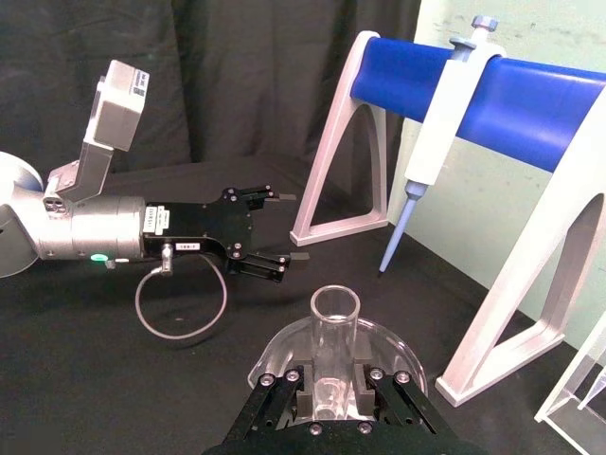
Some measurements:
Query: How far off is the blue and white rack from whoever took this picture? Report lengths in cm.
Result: 26.2 centimeters
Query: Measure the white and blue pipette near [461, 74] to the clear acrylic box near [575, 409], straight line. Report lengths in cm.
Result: 29.9 centimeters
